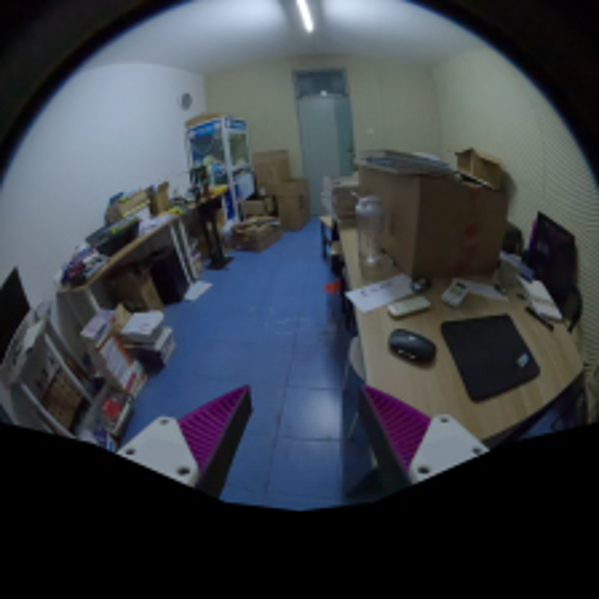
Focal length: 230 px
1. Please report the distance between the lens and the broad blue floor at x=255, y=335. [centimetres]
Around 158 centimetres.
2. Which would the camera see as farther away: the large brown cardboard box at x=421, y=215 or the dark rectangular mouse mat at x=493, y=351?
The large brown cardboard box is farther.
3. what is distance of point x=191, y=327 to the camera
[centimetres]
Its depth is about 170 centimetres.
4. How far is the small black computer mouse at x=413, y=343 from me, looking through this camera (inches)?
The camera is 16 inches from the small black computer mouse at x=413, y=343.
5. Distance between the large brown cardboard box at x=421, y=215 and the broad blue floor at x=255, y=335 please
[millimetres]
About 1316 millimetres apart.
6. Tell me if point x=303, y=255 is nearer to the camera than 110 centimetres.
no
